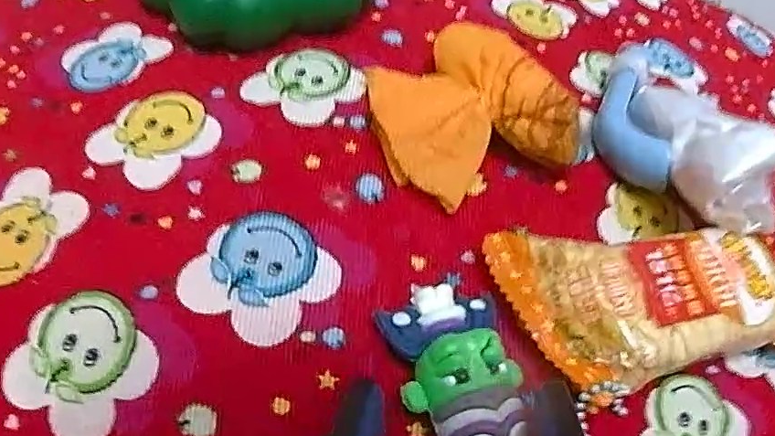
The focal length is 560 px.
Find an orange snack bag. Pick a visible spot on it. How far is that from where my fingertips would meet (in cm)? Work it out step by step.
Where the fingertips would meet: pixel (466, 398), depth: about 13.1 cm
Orange snack bag: pixel (643, 307), depth: about 13.8 cm
Forward = object depth - fingertip depth = 13.8 - 13.1 = 0.7 cm
Right of the fingertips: about 4.5 cm
Down from the fingertips: about -2.1 cm
Distance = sqrt(forward^2 + right^2 + down^2) = sqrt(0.7^2 + 4.5^2 + (-2.1)^2) = 5.0 cm
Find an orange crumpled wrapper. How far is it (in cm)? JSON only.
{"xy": [463, 110], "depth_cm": 16.4}
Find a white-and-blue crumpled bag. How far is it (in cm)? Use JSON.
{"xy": [703, 146], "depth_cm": 15.6}
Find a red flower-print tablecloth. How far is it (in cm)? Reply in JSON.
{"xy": [15, 124], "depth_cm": 13.3}
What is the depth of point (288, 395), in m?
0.120
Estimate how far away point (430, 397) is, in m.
0.119
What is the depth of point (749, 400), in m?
0.155
